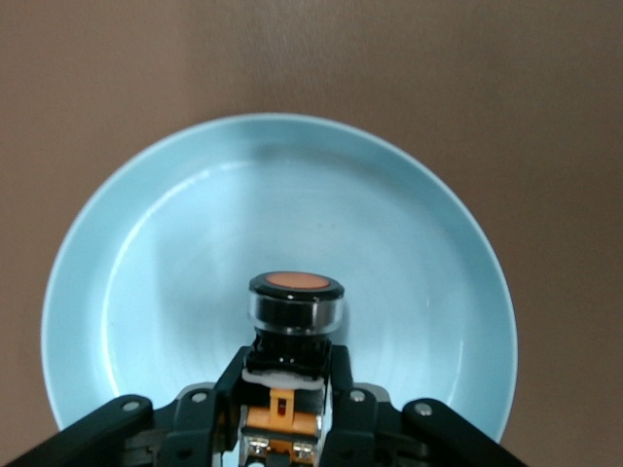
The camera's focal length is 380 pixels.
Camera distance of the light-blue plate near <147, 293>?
6.3 inches
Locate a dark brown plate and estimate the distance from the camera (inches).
not found
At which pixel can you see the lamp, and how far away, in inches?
can't see any lamp
